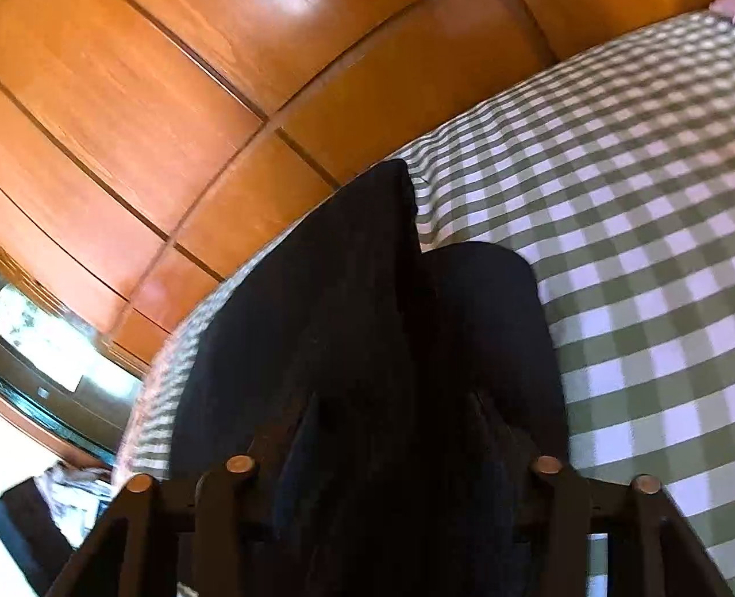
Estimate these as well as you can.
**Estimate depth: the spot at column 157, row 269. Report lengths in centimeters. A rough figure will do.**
Looks like 78 cm.

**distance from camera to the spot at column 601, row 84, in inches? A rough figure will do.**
It's about 9 in away.

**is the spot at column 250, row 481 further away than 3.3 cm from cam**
Yes.

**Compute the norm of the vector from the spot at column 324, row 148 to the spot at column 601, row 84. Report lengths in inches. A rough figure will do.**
The distance is about 16 in.

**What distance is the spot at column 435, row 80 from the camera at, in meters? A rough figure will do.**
Roughly 0.41 m from the viewpoint.

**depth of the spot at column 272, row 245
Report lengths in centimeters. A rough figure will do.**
Its depth is about 61 cm.

